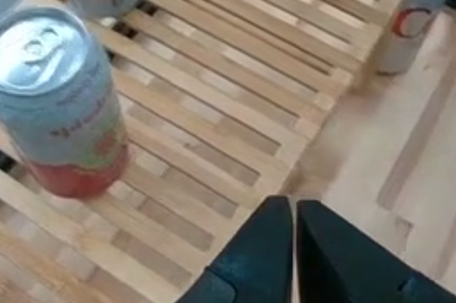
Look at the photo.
the canned beverage at column 45, row 78 breadth:
6 cm
the canned beverage at column 45, row 78 camera depth:
27 cm
